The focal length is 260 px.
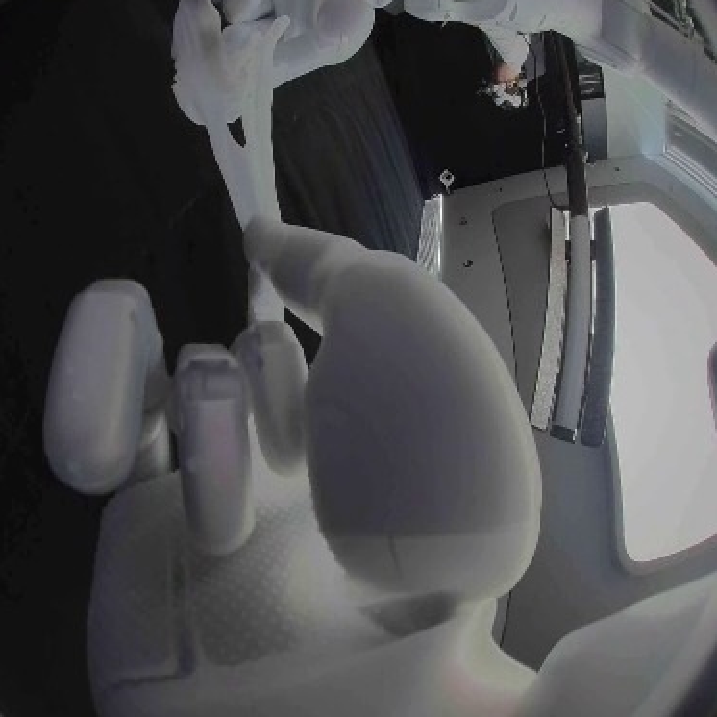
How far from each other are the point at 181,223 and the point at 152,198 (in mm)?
84

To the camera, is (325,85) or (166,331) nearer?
(166,331)

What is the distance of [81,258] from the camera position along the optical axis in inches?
10.97

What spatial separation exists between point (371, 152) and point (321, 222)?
0.790 m

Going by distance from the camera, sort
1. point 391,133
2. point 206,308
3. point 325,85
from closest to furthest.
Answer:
point 206,308 → point 325,85 → point 391,133

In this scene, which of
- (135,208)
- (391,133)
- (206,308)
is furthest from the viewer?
(391,133)

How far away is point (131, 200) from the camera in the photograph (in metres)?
0.351

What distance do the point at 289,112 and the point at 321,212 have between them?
0.355 meters

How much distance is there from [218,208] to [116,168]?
0.892 ft

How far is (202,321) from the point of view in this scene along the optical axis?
0.530 metres

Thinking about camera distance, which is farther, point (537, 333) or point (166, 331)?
point (537, 333)

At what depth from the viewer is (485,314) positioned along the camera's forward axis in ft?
5.616

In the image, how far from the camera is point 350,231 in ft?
3.881

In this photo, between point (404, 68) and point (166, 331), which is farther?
point (404, 68)

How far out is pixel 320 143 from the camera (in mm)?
960

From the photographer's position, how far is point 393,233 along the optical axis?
167.1 centimetres

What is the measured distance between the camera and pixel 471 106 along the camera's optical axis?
1.891 metres

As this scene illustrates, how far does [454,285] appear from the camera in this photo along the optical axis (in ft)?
6.392

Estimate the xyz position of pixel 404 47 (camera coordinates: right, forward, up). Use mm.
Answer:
(533, 1635, 2176)

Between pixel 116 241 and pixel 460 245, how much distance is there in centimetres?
234.3

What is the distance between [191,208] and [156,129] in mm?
181

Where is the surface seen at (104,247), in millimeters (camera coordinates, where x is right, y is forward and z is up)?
(-479, 316, 160)

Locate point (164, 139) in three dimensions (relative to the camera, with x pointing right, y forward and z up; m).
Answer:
(-0.433, 0.390, 0.400)
